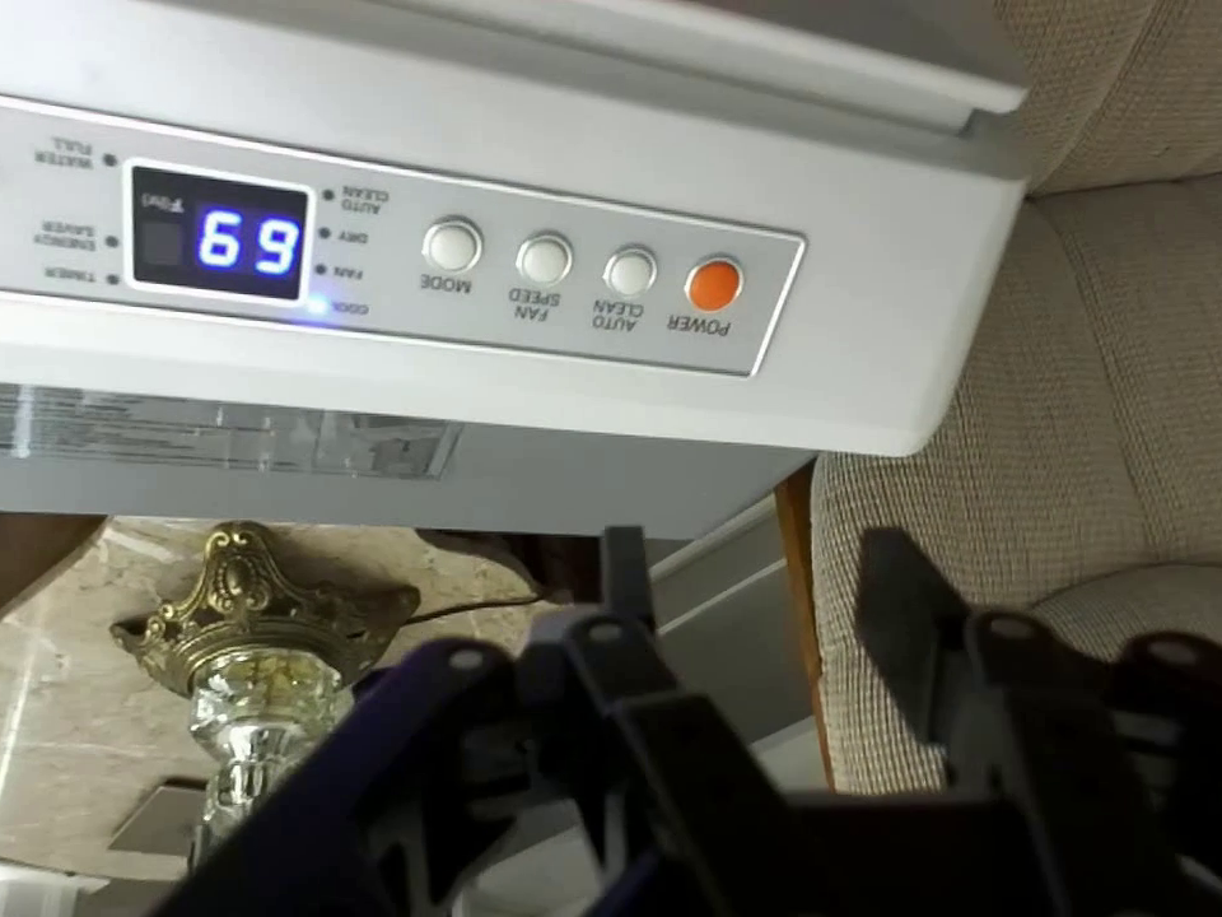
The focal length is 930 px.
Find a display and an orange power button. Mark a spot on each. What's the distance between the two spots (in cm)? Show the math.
Display: at (219, 227), depth ~ 23.0 cm
Orange power button: at (717, 275), depth ~ 27.1 cm
Offset across the image ~ 12.8 cm
Depth offset = 27.1 - 23.0 = 4.1 cm
Distance = sqrt(offset across the image**2 + depth offset**2) = sqrt(12.8**2 + 4.1**2) = 13.4 cm
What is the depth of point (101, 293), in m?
0.232
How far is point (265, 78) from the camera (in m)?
0.213
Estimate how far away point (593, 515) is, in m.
0.397
